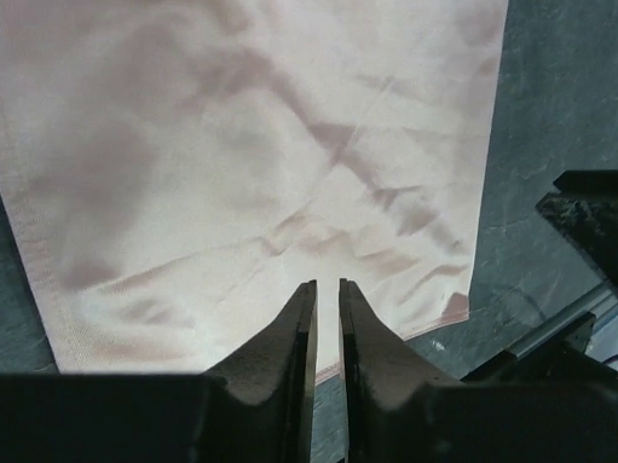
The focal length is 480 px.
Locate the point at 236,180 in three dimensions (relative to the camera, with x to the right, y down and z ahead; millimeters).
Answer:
(-30, -21, 201)

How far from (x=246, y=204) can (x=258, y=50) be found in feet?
0.209

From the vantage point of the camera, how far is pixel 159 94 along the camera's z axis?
17.0 cm

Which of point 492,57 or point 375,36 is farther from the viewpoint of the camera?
point 492,57

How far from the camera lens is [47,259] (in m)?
0.167

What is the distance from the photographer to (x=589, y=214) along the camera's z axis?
9.60 inches

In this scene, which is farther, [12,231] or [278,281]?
[278,281]

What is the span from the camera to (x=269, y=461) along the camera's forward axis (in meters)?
0.060

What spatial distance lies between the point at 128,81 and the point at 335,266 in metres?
0.139

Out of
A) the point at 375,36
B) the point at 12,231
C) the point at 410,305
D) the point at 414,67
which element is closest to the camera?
the point at 12,231

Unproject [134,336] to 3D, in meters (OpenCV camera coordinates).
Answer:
(-0.071, 0.043, 0.197)

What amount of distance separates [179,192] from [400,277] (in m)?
0.161

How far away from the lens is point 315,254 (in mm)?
245

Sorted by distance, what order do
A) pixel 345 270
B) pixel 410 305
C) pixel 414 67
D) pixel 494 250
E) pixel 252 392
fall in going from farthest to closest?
pixel 494 250 → pixel 410 305 → pixel 345 270 → pixel 414 67 → pixel 252 392

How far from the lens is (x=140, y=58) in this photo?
0.163m

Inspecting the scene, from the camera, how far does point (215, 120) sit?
18.7 centimetres

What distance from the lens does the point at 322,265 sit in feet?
0.821

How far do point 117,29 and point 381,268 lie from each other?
18.7cm

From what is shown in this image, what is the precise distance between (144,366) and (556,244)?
386mm

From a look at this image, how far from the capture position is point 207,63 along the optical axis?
177mm

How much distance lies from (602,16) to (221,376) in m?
0.402

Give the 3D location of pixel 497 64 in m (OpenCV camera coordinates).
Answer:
(0.116, -0.103, 0.285)

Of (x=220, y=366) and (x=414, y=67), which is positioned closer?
(x=220, y=366)
